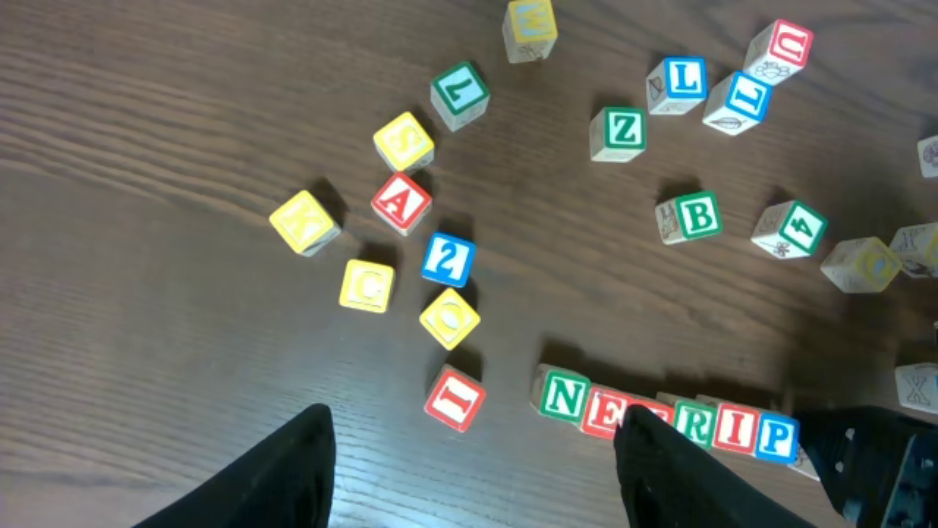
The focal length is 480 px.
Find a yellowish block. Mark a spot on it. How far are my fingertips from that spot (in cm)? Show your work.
Where the fingertips would meet: pixel (467, 433), depth ≈ 9.5 cm
Yellowish block: pixel (402, 140), depth ≈ 31.2 cm
Ahead = object depth - fingertip depth = 31.2 - 9.5 = 21.7 cm
Right of the fingertips ≈ -4.5 cm
Down from the fingertips ≈ -11.5 cm
Distance = √(ahead² + right² + down²) = √(21.7² + (-4.5)² + (-11.5)²) = 25.0 cm
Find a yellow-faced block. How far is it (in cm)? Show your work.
Position in the image: (450, 320)
Edge pixels: (433, 302), (466, 335)
Apparent span = √((466 - 433)² + (335 - 302)²) = 47 px
True span ≈ 3.0 cm
Distance = focal length × true span / apparent span = 480 × 3.0 / 47 = 30.6 cm
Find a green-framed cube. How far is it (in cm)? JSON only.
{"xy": [460, 96], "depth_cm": 31.8}
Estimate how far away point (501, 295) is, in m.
0.341
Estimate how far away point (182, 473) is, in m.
0.313
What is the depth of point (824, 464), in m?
0.296
